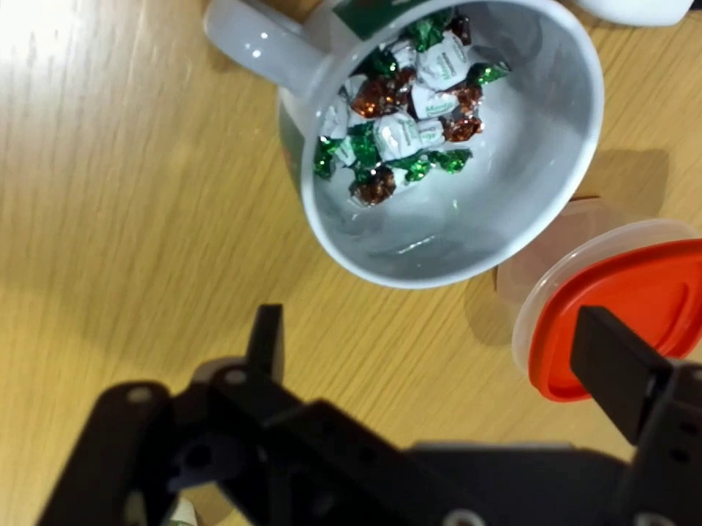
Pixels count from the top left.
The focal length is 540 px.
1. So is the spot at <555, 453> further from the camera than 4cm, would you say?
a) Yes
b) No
a
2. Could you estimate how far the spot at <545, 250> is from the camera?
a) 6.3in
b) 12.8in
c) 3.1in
b
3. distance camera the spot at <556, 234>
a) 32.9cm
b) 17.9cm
a
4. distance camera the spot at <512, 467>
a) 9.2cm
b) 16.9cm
a
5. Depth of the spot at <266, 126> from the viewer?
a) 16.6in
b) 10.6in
b
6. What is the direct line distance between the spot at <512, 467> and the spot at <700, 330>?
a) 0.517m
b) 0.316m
b
